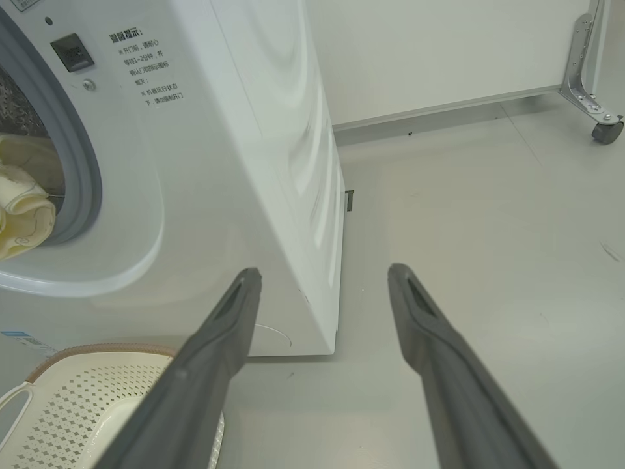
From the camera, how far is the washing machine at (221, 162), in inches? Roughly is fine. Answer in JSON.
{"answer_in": 10}

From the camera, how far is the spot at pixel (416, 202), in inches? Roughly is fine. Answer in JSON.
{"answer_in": 28}

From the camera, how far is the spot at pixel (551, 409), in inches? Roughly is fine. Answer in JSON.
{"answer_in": 15}

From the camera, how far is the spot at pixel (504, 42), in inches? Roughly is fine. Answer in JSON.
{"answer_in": 28}

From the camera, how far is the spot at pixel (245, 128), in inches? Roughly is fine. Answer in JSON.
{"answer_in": 10}

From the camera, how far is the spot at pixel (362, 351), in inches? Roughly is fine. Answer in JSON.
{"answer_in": 20}

